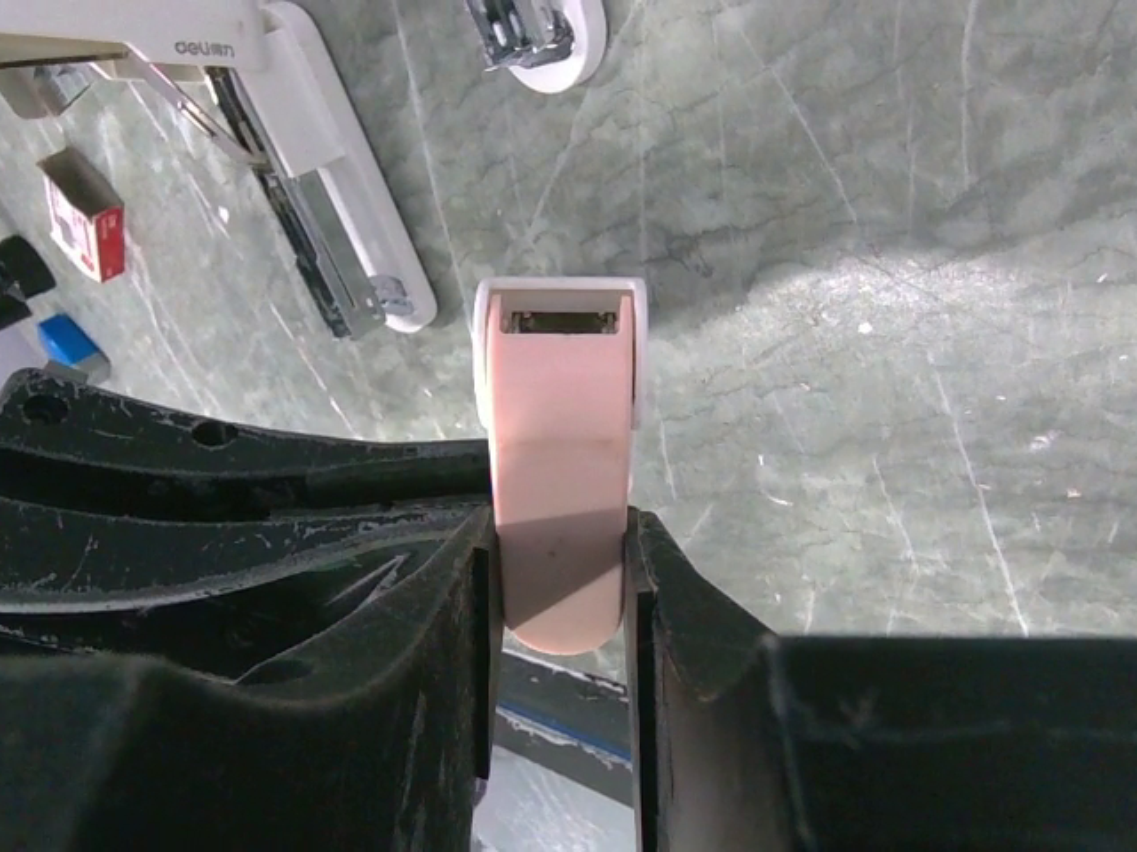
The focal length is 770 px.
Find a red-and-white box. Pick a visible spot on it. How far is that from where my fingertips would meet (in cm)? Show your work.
Where the fingertips would meet: at (572, 519), depth ≈ 14.9 cm
Red-and-white box: at (82, 196), depth ≈ 37.6 cm
Forward = object depth - fingertip depth = 37.6 - 14.9 = 22.7 cm
Right of the fingertips ≈ -25.0 cm
Down from the fingertips ≈ -13.0 cm
Distance = sqrt(forward^2 + right^2 + down^2) = sqrt(22.7^2 + (-25.0)^2 + (-13.0)^2) = 36.2 cm
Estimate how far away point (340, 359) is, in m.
0.338
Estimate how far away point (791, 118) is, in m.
0.154
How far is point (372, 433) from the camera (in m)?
0.365
